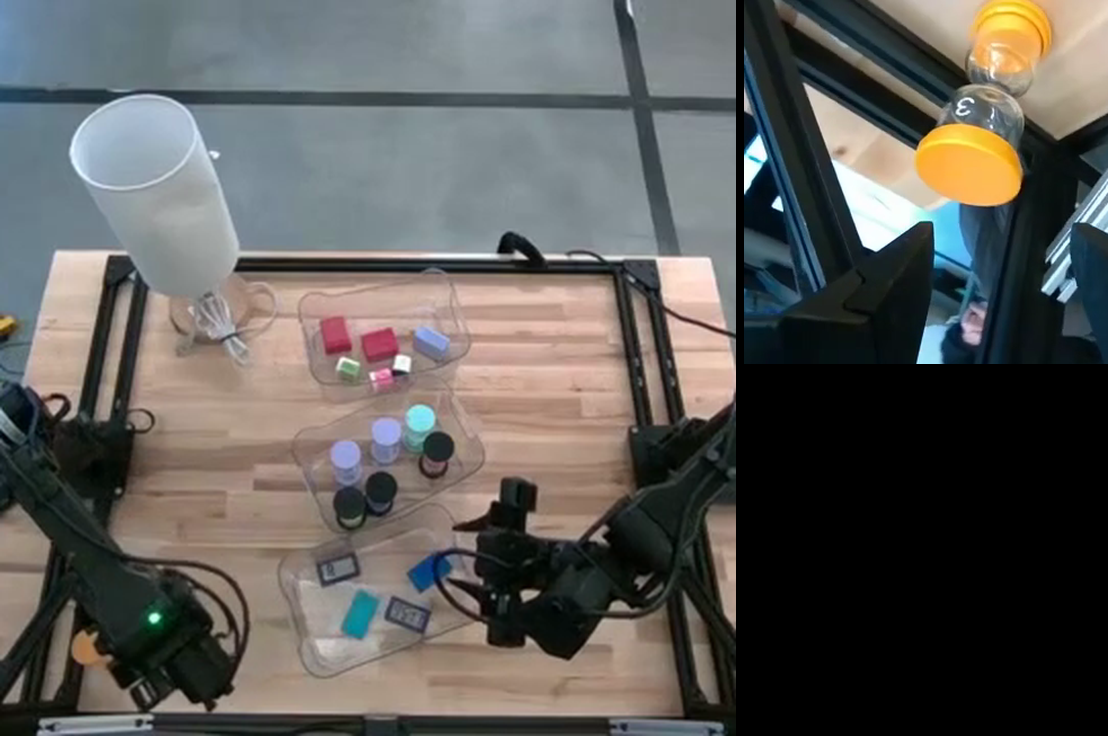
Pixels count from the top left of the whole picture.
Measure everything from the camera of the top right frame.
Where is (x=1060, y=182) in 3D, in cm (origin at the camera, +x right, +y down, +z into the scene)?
(8.9, 0.1, 23.3)

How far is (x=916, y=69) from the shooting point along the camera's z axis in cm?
21.6

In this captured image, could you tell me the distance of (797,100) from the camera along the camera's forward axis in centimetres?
16.7

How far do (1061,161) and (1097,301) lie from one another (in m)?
0.172

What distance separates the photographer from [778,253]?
19.67 inches

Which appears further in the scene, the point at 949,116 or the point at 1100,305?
the point at 949,116

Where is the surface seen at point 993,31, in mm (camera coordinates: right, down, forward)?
(33, -74, 175)

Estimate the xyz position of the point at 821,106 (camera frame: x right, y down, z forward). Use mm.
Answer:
(-83, -61, 304)

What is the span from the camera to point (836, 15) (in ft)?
0.660

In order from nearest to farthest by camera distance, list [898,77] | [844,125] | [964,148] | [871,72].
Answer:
[964,148] < [898,77] < [871,72] < [844,125]

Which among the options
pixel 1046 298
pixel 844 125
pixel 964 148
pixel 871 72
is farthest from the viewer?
pixel 844 125

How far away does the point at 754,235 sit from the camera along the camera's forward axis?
0.498 meters

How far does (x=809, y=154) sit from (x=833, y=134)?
0.178 metres

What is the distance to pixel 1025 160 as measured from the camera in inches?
9.45

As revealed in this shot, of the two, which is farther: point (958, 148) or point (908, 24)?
point (908, 24)

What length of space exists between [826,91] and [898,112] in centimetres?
5.0

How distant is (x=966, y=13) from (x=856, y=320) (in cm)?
18.2

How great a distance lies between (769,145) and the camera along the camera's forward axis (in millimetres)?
169

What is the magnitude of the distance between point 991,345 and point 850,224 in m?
0.097

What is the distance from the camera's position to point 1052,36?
189 millimetres

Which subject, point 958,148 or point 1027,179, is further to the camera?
point 1027,179

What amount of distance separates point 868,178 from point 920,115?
0.136 meters

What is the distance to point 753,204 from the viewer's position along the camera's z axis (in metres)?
0.515
